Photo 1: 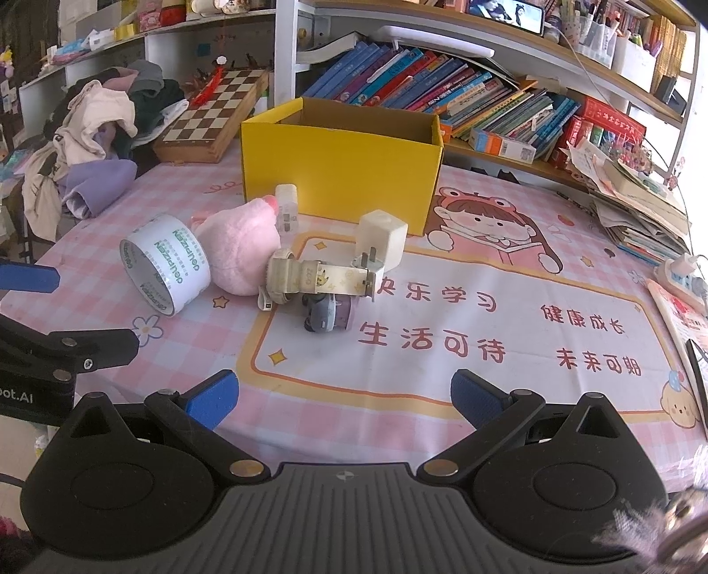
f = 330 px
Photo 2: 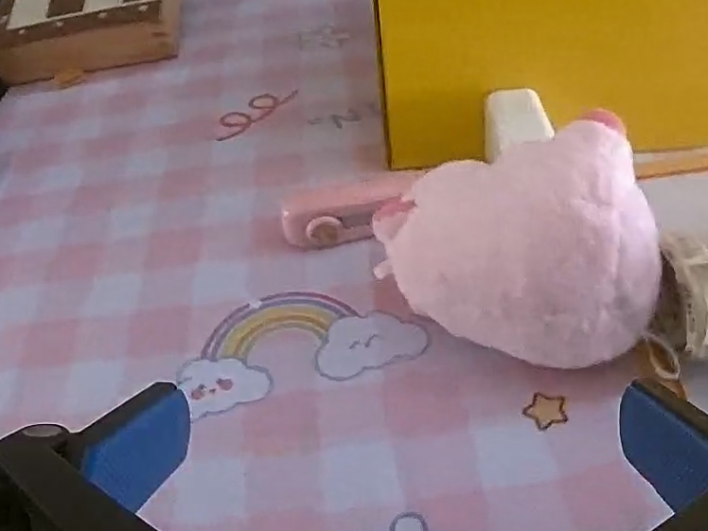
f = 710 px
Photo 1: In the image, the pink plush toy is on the left.
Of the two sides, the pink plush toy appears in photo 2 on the right.
